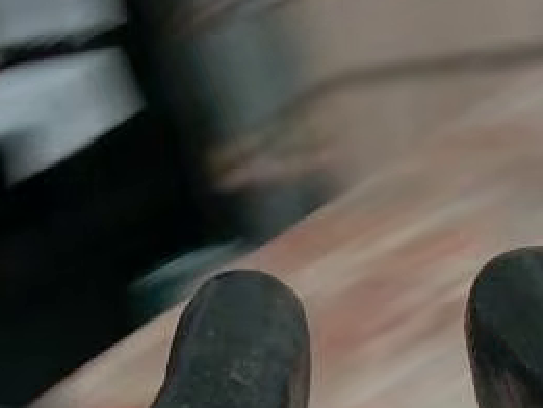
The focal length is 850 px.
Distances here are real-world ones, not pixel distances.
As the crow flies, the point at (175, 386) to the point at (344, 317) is 41 centimeters.
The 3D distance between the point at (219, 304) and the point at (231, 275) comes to 1 centimeter.
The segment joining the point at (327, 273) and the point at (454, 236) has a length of 9 centimeters.
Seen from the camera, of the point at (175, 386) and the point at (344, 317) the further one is the point at (344, 317).
